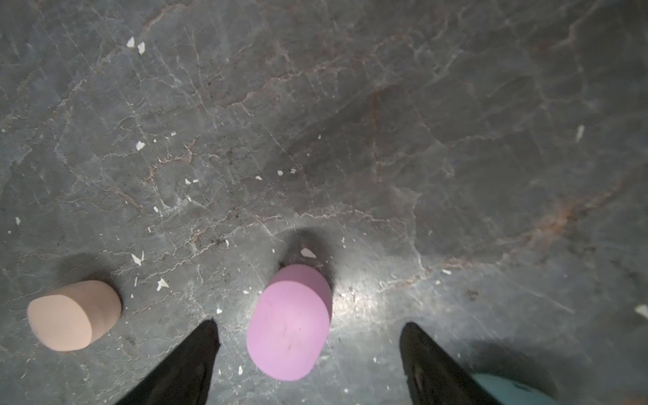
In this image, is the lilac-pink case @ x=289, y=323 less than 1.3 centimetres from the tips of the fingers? No
